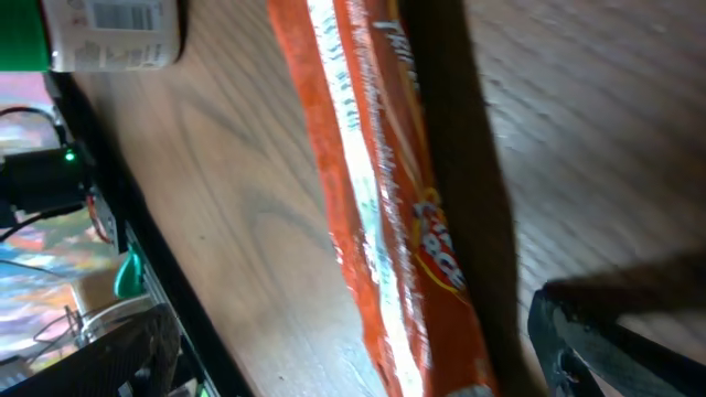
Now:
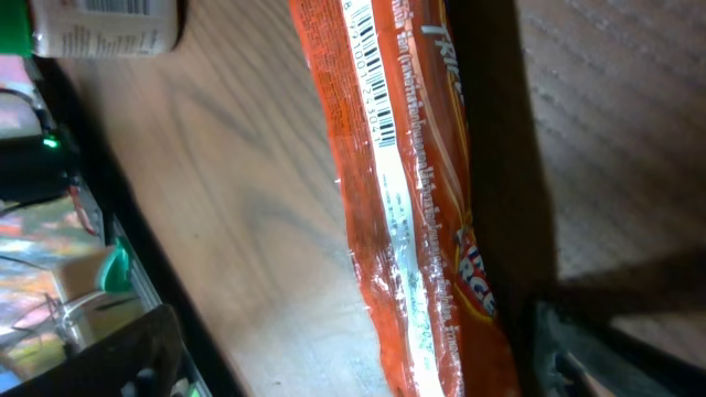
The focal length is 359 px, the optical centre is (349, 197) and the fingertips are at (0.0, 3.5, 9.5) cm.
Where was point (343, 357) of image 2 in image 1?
[337, 346]
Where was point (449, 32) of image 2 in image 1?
[403, 28]
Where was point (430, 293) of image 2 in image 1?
[396, 265]
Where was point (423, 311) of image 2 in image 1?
[390, 282]
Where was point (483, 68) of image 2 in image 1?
[440, 60]
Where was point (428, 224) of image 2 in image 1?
[390, 200]
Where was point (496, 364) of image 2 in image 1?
[464, 331]
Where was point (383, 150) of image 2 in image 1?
[350, 135]
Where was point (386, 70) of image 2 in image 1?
[348, 63]
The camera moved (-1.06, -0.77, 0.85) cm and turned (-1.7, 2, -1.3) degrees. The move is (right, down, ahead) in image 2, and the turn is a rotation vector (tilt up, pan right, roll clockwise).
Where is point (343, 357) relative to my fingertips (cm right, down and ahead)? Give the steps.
Match in image 1: (337, 346)
Lens distortion: small
With the camera's turn undone = (337, 346) rotated by (1.7, -2, 1.3) degrees = (321, 333)
Shift in y = 333 − 357 = -24 px
Pixels from centre = 333 − 197 = 136 px
Depth = (focal length × move down − pixels from centre × move ahead) / shift = (359 × (-0.77) − 136 × 0.85) / (-24) = (-276.43 − 115.6) / (-24) = -392.03 / (-24) = 16.3 cm
Right of the camera = (x − centre x) × depth / focal length = (343 − 349) × 16.3 / 359 = -0.3 cm
Down from the camera = (y − centre y) × depth / focal length = (357 − 197) × 16.3 / 359 = 7.3 cm
From the fingertips = (right, down, depth) − fingertips = (-0.3, 7.3, 16.3) − (0.0, 3.5, 9.5) = (-0.3, 3.8, 6.8) cm
Between the fingers? no
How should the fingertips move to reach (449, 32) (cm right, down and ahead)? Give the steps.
Match in image 1: (403, 28)
Lens distortion: small
With the camera's turn undone = (403, 28) rotated by (1.7, -2, 1.3) degrees = (395, 17)
Shift in x = 395 − 449 = -54 px
Pixels from centre = 395 − 349 = 46 px
Depth = (focal length × move right − pixels from centre × move ahead) / shift = (359 × (-1.06) − 46 × 0.85) / (-54) = (-380.54 − 39.1) / (-54) = -419.64 / (-54) = 7.8 cm
Right of the camera = (x − centre x) × depth / focal length = (449 − 349) × 7.8 / 359 = 2.2 cm
Down from the camera = (y − centre y) × depth / focal length = (32 − 197) × 7.8 / 359 = -3.6 cm
From the fingertips = (right, down, depth) − fingertips = (2.2, -3.6, 7.8) − (0.0, 3.5, 9.5) = (2.2, -7.1, -1.7) cm
Between the fingers? no
